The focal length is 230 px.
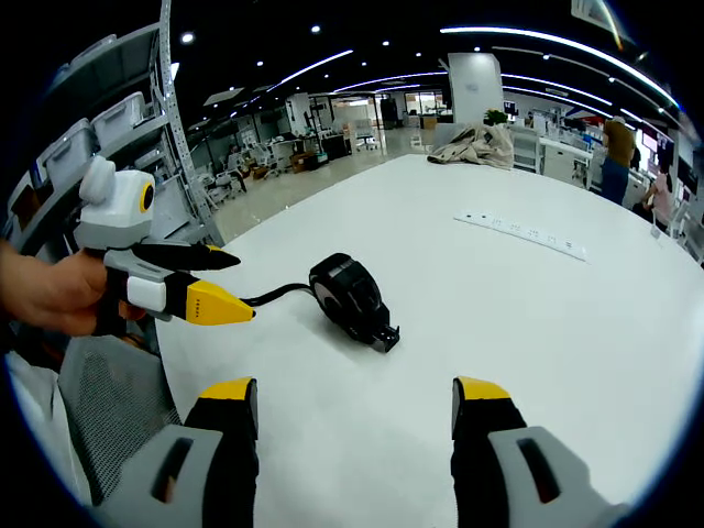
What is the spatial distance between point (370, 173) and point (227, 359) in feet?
2.513

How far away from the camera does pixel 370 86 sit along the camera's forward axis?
16.037ft

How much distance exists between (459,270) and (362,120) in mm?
6114

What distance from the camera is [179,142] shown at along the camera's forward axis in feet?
2.030

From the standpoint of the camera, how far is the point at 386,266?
14.18 inches

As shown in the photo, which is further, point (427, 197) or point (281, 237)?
point (427, 197)

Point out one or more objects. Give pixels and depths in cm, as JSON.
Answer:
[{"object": "hook", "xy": [385, 336], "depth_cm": 24.4}]

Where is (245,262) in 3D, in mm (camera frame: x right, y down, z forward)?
(-230, -20, 447)

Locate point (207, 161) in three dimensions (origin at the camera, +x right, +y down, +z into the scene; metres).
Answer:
(-3.838, -2.862, 4.606)

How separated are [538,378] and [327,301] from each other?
25.4cm

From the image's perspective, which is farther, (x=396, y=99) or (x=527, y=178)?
(x=396, y=99)

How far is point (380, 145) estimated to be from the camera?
493.2 cm

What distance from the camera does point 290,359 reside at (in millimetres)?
253

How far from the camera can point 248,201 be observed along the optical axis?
3.481m

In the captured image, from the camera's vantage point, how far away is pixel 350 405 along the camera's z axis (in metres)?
0.200

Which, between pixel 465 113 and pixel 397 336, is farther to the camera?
pixel 465 113

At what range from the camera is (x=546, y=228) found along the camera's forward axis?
375mm

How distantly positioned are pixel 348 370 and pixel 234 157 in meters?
4.746
